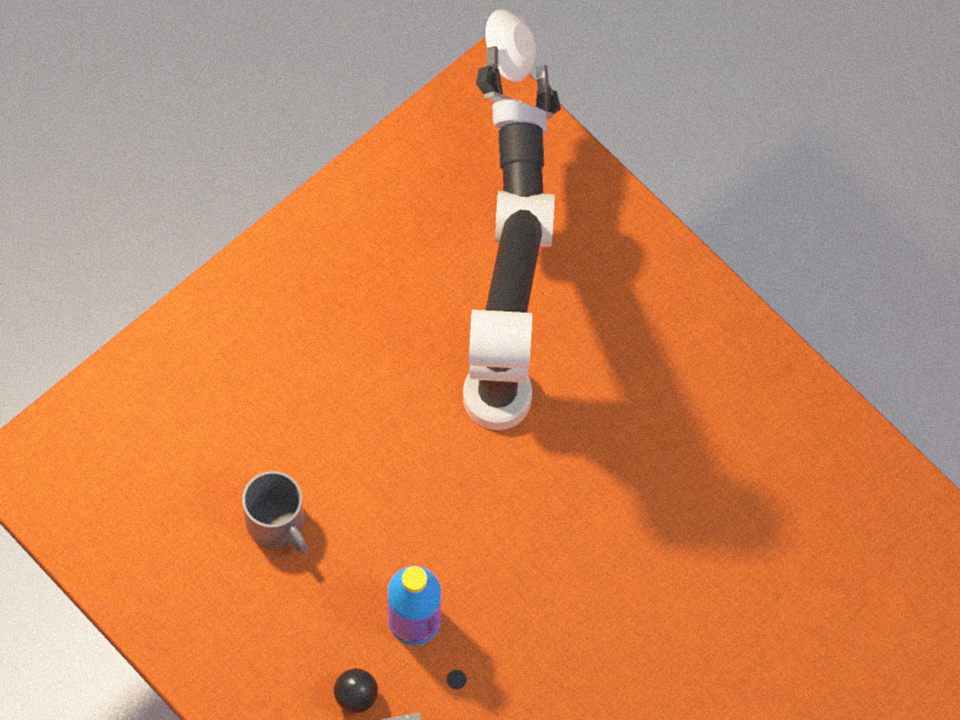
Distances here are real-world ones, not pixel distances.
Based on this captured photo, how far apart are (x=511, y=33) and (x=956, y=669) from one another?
3.322 feet

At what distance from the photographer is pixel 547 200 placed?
448.7 centimetres

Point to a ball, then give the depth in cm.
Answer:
(355, 690), 432.4 cm

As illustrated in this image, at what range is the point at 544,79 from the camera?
459.5 centimetres

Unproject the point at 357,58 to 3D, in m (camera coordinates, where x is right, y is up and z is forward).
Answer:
(-0.205, 0.504, 5.763)

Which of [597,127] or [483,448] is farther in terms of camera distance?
[597,127]

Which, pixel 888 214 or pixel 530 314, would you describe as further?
pixel 888 214

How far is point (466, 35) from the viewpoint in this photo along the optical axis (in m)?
5.784

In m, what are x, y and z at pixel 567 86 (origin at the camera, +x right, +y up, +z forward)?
(0.146, 0.456, 5.749)

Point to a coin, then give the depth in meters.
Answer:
[456, 679], 4.388 meters

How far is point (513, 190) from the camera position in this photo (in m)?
4.496

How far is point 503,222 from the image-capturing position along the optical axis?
14.686 ft

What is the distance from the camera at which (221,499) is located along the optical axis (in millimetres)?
4479

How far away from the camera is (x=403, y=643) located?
173.51 inches

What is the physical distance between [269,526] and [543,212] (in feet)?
1.780

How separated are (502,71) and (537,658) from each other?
30.62 inches

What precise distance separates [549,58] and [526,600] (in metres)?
1.566

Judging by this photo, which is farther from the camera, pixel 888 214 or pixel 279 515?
pixel 888 214

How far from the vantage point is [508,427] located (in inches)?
177.85
